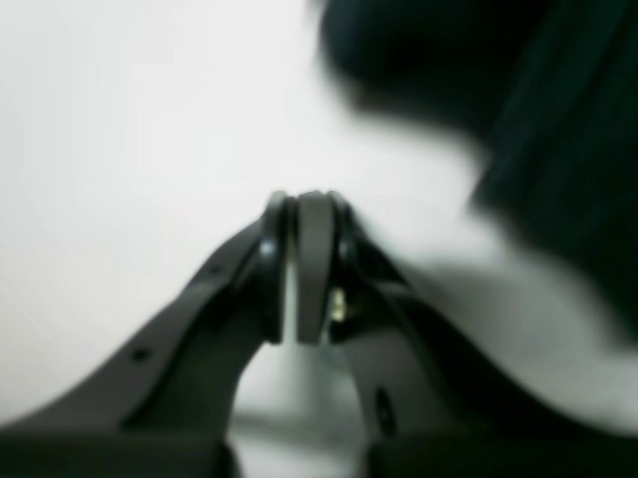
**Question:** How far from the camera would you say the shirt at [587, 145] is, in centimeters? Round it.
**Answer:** ~11 cm.

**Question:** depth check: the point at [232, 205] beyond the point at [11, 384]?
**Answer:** No.

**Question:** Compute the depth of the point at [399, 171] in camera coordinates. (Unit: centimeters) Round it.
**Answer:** ~12 cm.

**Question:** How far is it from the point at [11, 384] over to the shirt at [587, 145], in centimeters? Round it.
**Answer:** ~27 cm.

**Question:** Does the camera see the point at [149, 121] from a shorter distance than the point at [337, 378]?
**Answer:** Yes.

